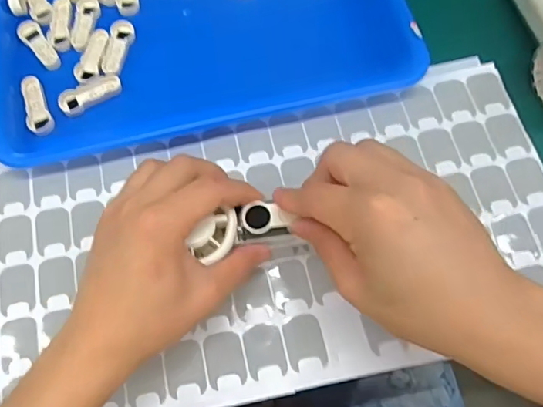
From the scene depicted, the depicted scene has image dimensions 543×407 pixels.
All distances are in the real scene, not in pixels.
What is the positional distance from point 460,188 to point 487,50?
0.684 feet

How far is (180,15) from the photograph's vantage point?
0.414m

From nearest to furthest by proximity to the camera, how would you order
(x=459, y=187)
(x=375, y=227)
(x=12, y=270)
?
(x=375, y=227), (x=12, y=270), (x=459, y=187)

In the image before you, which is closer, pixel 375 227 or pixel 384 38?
pixel 375 227

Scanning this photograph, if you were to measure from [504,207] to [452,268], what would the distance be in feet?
0.535

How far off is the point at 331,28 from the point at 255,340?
10.03 inches

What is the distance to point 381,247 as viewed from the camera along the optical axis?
0.236 metres

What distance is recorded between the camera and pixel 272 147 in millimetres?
375

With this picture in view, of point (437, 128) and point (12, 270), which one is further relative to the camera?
point (437, 128)

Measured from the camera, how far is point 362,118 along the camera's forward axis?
0.389 metres

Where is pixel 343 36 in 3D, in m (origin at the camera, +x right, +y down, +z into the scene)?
(0.058, -0.137, 0.408)

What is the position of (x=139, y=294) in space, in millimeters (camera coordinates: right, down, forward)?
(-67, 46, 248)

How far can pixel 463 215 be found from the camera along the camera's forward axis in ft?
0.825

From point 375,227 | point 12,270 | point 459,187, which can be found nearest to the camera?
point 375,227

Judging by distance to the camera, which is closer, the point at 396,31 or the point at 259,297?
the point at 259,297

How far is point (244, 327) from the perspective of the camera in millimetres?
334

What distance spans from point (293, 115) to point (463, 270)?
195 millimetres

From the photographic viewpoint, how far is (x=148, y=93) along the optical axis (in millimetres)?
394

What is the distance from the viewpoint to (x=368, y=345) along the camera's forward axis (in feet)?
1.105

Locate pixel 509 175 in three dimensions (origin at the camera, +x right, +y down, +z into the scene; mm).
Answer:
(169, -21, 381)

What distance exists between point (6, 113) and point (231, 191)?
0.683 feet

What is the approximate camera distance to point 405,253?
0.766 ft

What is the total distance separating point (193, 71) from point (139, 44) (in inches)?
1.97
